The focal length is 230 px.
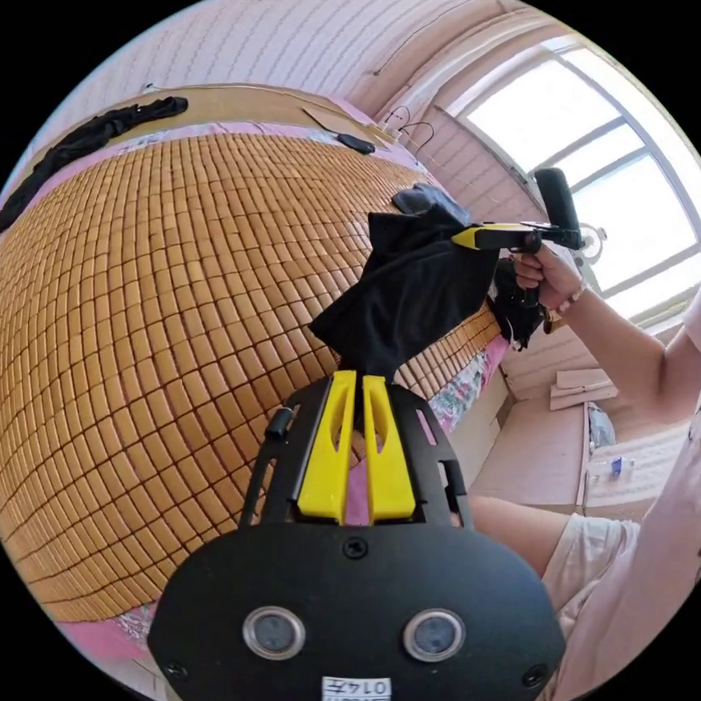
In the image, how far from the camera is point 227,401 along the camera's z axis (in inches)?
11.83

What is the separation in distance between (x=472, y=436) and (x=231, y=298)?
184.0cm

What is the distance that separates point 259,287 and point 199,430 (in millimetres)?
264

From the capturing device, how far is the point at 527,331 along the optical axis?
2.452 ft

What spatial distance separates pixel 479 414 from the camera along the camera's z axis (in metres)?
1.686

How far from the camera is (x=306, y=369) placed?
382mm

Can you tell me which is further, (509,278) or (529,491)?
(529,491)

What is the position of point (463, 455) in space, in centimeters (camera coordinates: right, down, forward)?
(83.8, 76.9, 142.8)

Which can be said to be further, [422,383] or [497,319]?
[497,319]

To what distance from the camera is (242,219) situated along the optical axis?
0.429 meters

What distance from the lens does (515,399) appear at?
6.902 feet

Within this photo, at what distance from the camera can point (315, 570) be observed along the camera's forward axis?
3.6 cm

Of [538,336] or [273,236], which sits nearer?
[273,236]

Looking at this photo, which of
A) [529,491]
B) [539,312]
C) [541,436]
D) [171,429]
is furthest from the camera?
[541,436]

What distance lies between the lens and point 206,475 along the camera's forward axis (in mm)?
246

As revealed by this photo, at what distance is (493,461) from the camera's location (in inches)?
59.40

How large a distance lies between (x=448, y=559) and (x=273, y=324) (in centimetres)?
39.2

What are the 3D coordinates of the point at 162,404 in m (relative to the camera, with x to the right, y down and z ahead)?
(-0.269, 0.070, 0.251)

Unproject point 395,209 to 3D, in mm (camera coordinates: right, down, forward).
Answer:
(162, -539, 761)

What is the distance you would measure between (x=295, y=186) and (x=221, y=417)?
623 millimetres

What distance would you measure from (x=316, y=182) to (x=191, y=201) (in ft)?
1.247

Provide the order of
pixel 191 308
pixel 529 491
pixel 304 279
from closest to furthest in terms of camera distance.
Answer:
1. pixel 191 308
2. pixel 304 279
3. pixel 529 491

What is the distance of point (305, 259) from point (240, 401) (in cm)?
32.4
